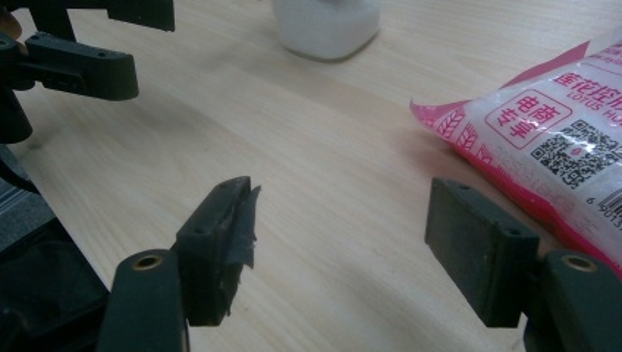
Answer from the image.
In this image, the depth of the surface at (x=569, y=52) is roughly 16.0 cm.
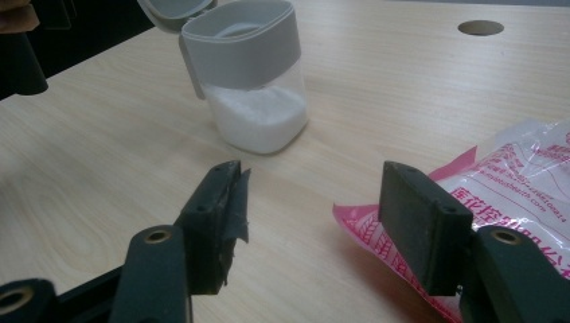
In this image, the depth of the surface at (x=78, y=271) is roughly 20.5 cm.
